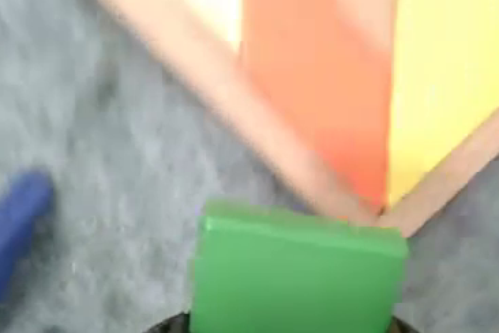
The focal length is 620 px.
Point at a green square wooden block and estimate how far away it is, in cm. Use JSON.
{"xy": [296, 306], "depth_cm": 11.7}
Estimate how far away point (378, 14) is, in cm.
14.6
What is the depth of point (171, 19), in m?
0.141
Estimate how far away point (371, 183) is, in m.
0.156
